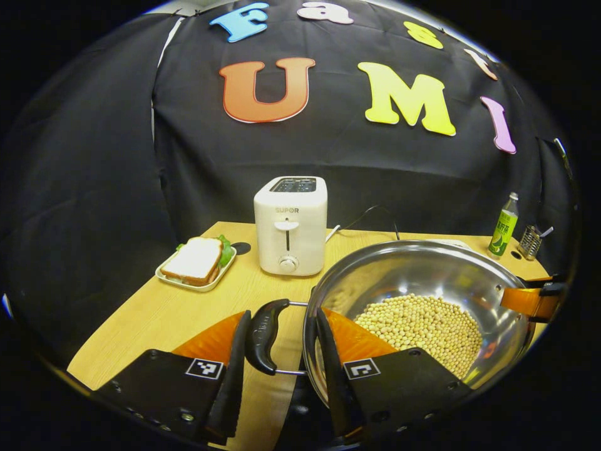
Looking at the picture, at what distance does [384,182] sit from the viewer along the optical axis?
22.44 inches

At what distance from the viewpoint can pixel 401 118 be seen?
49.9 cm

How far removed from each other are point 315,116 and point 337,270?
535 millimetres

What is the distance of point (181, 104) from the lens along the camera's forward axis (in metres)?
0.464

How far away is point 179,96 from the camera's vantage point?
449 mm

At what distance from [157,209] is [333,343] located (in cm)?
68.1

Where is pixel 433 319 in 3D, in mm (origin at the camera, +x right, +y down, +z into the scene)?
(162, 126, 175)

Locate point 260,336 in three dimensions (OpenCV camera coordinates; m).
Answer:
(-0.024, 0.078, 0.105)

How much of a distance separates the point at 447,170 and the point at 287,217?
1.991 feet

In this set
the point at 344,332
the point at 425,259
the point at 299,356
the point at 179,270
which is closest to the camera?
the point at 344,332

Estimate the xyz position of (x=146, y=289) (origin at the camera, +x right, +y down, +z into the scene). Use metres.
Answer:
(-0.288, 0.136, 0.275)

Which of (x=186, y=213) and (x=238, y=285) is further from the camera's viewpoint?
(x=186, y=213)

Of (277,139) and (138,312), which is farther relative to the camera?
(277,139)

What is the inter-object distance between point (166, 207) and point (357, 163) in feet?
2.115

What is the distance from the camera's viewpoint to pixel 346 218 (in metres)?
0.619

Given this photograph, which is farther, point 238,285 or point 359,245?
point 359,245

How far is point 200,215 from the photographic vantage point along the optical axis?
63.6 centimetres

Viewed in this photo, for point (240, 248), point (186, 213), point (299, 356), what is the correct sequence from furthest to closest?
point (186, 213) > point (240, 248) > point (299, 356)

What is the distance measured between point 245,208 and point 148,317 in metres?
0.477

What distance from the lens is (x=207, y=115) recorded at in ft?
1.628

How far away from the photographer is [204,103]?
47.7 cm

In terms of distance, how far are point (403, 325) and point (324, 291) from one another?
11.1 centimetres

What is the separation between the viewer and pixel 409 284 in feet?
0.744
